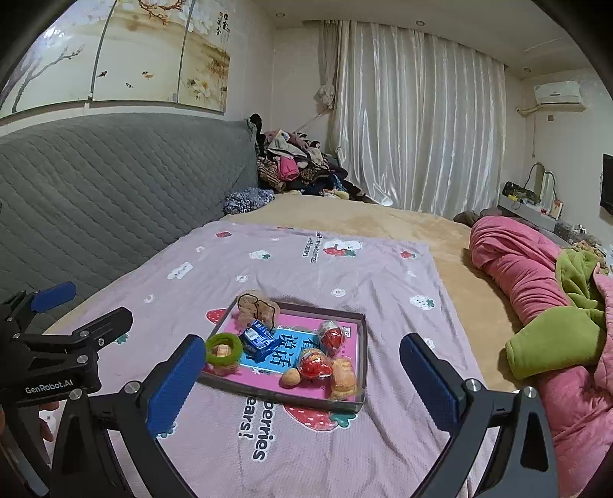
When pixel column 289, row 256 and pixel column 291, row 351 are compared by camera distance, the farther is pixel column 289, row 256.
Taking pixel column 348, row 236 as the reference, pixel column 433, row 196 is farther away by one hundred thirty-five centimetres.
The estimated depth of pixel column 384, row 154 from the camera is two hundred eighteen centimetres.
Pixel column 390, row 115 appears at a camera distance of one hundred ninety-nine centimetres.
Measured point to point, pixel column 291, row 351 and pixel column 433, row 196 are two hundred fifty-nine centimetres apart.
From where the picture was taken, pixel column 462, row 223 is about one hundred forty-one centimetres away.
